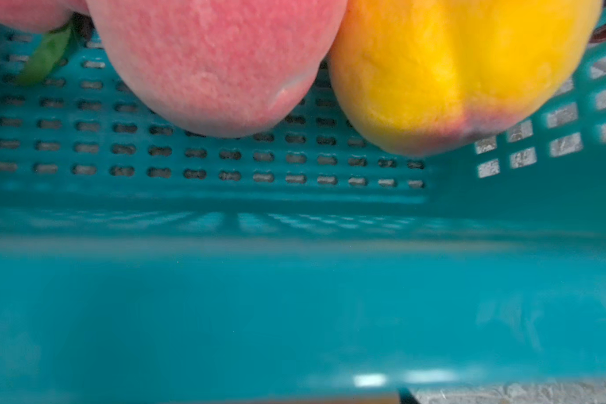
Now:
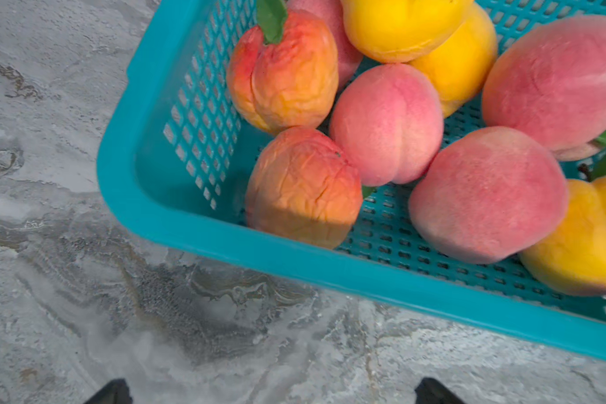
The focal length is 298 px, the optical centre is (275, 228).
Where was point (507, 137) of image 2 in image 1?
out of view
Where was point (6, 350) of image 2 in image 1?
out of view
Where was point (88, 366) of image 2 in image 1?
out of view
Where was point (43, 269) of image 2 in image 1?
out of view
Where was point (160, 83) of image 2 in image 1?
out of view
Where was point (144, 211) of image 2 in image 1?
out of view
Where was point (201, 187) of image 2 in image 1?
out of view
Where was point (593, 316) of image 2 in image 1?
[464, 180]
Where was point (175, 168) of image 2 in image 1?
out of view
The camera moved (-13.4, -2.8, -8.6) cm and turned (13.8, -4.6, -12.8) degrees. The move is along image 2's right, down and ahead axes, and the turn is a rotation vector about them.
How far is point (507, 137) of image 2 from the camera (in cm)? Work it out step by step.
Same point in image 1: out of view, so can't triangulate
Estimated depth ≈ 17.1 cm
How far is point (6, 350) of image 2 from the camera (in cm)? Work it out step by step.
Same point in image 1: out of view, so can't triangulate
Estimated depth ≈ 17.9 cm
